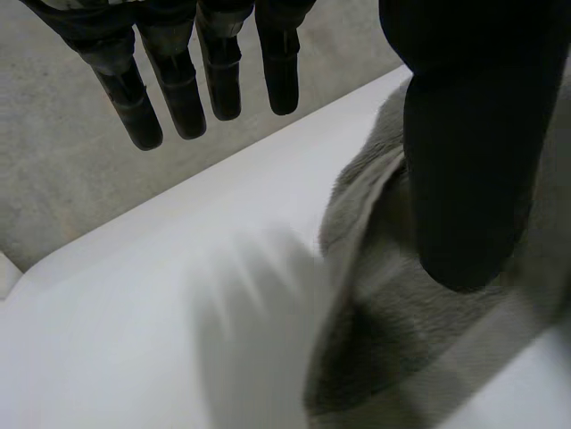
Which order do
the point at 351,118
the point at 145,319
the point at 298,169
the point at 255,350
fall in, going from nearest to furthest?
the point at 255,350, the point at 145,319, the point at 298,169, the point at 351,118

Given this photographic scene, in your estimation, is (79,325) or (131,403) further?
(79,325)

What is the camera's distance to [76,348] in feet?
0.892

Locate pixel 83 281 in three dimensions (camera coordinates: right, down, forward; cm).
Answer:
(-22.3, 7.1, 38.2)

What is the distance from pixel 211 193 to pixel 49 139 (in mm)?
262

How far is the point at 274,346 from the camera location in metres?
0.190

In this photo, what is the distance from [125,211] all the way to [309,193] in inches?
14.51

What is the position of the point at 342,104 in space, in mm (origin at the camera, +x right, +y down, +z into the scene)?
(94, -190, 587)

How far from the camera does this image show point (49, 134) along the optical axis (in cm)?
50.1

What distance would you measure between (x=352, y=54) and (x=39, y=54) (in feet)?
1.563

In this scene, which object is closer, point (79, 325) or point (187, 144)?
point (79, 325)

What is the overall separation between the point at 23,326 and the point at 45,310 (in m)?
0.023

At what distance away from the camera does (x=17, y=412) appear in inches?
9.30

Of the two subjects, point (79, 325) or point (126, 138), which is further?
point (126, 138)

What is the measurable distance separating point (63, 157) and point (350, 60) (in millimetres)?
491

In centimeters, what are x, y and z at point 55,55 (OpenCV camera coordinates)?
(-31.5, -22.0, 47.4)

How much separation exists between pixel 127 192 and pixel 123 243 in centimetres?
15.6

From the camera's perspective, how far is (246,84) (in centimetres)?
57.0

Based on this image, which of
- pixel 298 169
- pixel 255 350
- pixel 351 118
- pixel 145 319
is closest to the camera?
pixel 255 350

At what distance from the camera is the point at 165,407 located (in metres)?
0.182

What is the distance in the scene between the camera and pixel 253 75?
0.569 meters

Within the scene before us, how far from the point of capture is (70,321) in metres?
0.315

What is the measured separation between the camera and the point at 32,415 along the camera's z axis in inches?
8.90
